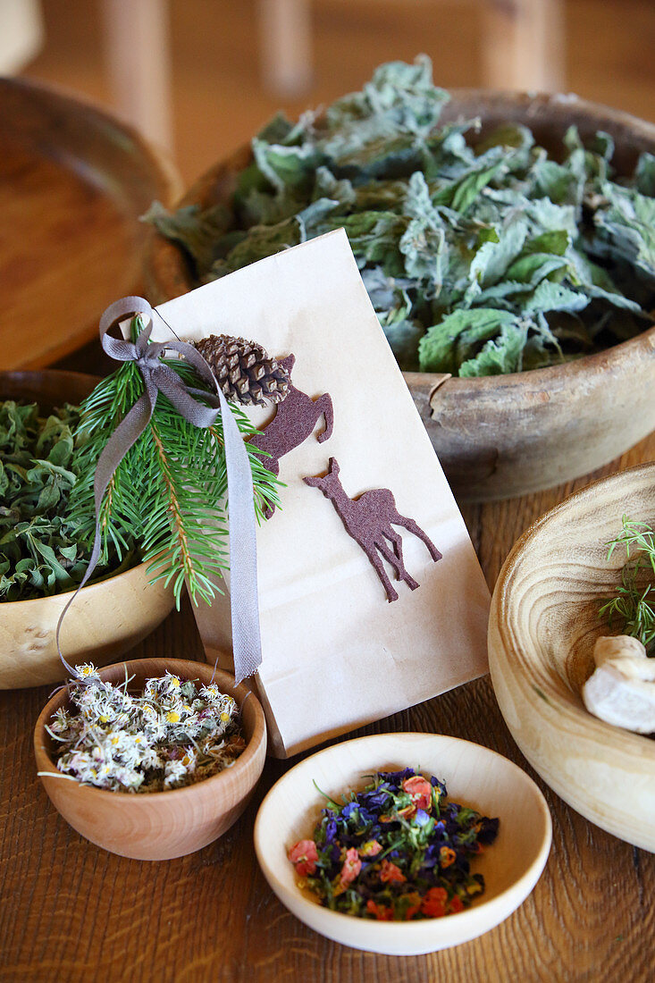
(1) How long is the kraft paper gift bag seen at 325,517?
Solution: approximately 0.201 meters
(2) How wide does the fir sprig seen at 163,483 measure?
Solution: approximately 0.081 meters
(3) Estimate how far from the lens the fir sprig seen at 163,483 is.
Solution: approximately 0.557 meters
